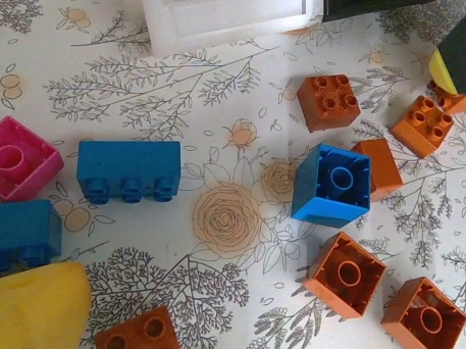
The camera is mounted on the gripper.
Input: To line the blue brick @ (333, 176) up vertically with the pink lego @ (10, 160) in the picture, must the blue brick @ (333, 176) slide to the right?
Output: no
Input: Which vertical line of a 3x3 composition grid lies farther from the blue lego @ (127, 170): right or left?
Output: right
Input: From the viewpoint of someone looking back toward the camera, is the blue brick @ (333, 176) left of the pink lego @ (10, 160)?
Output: yes
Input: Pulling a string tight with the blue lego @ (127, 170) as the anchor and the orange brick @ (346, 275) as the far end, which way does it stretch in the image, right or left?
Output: right
